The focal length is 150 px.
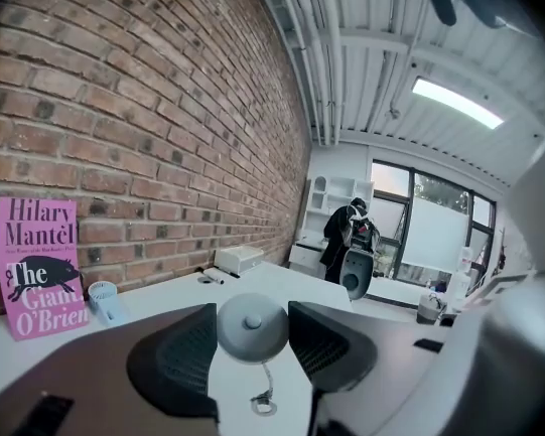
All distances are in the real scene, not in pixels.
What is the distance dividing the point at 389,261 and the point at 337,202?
158.0 cm

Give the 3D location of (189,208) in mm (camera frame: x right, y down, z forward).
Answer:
(-287, -36, 483)

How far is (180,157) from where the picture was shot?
406 millimetres

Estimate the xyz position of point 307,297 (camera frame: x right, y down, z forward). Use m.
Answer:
(0.144, 0.308, 0.547)

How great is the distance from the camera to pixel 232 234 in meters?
0.778

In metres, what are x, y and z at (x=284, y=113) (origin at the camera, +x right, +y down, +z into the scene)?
(0.121, -0.886, 1.171)

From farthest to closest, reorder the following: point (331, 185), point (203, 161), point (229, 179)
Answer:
point (331, 185) > point (229, 179) > point (203, 161)

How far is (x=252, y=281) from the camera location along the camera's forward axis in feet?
1.934

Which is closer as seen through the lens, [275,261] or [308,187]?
[275,261]

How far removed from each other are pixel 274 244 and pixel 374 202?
229.7 cm

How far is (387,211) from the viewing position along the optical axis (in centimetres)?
264.4

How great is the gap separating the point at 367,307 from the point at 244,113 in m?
2.882

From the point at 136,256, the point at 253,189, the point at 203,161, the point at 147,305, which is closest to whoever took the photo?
the point at 147,305

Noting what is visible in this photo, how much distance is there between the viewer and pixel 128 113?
22.5 centimetres

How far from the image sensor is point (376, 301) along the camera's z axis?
2.304 m

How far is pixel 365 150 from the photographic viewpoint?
2.607 meters

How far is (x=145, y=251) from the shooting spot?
1.106 feet

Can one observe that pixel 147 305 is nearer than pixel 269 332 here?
No

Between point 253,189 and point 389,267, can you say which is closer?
point 253,189

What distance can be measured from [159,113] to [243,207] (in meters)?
0.600

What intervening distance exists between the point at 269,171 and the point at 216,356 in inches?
42.42

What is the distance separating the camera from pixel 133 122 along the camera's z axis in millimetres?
244

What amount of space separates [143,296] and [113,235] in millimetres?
182
